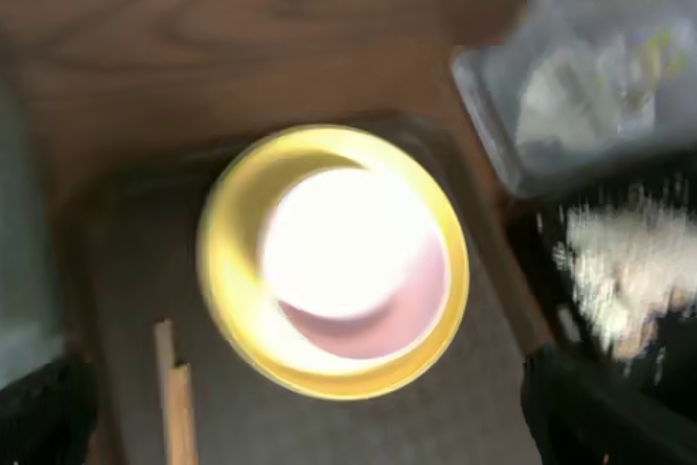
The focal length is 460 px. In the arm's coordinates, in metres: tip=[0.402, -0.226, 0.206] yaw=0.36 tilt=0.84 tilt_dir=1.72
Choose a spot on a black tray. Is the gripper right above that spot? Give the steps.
Black tray: pixel (692, 372)
Going straight down, the gripper lands at: (223, 379)
Gap right in the picture ≈ 0.370 m
Gap up in the picture ≈ 0.008 m
Picture right, in the arm's axes = (cos(yaw), sin(yaw)) = (cos(0.36), sin(0.36)) = (0.936, 0.352)
Picture up, in the arm's axes = (-sin(yaw), cos(yaw)) = (-0.352, 0.936)
Move = gap right * picture right + gap up * picture up = 0.370 * (0.936, 0.352) + 0.008 * (-0.352, 0.936) = (0.344, 0.138) m
Target = tip + move = (0.402, -0.226) + (0.344, 0.138) = (0.746, -0.088) m
Distance to move = sqrt(0.344^2 + 0.138^2) = 0.371 m
Lined up (within 0.02 m)? 0.371 >= 0.02, so no
